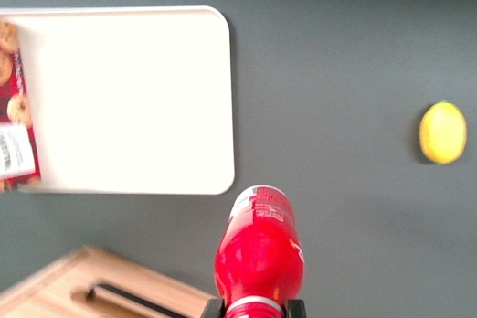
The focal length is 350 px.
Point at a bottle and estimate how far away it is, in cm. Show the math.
Location: (258, 259)
Edges: (217, 286), (300, 286)
Apparent size = 300 - 217 = 83 px
Physical size ~ 4.1 cm
Depth = focal length * physical size / apparent size = 350 * 4.1 / 83 = 17.3 cm
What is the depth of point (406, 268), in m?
0.567
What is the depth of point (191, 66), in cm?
50.8
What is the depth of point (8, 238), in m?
0.597
